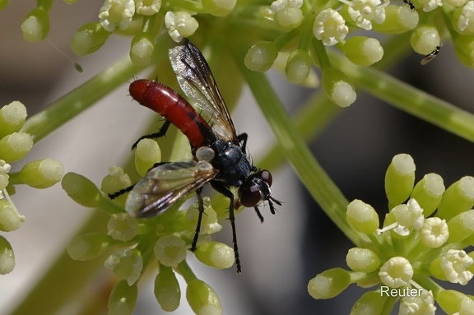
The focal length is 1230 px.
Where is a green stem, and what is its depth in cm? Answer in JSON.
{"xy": [299, 152], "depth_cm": 6.8}
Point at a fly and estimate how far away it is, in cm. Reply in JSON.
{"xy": [205, 146], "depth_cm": 7.1}
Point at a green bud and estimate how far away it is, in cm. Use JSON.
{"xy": [399, 179], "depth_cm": 6.5}
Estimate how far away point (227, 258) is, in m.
0.066
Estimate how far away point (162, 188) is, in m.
0.064
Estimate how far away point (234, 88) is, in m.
0.078
